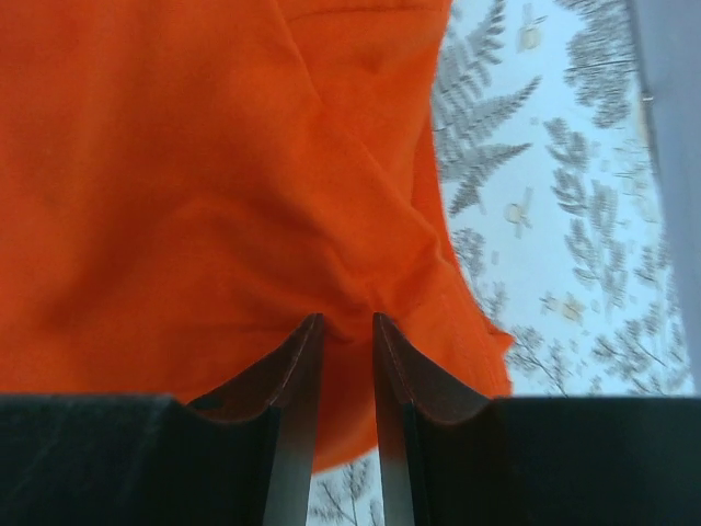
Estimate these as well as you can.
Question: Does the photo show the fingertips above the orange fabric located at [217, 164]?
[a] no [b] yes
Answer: [a] no

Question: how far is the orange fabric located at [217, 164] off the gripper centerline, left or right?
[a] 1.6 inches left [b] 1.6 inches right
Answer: [a] 1.6 inches left

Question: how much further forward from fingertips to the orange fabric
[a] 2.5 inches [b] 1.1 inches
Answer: [b] 1.1 inches

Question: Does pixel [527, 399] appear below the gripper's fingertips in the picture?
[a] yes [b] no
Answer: [a] yes

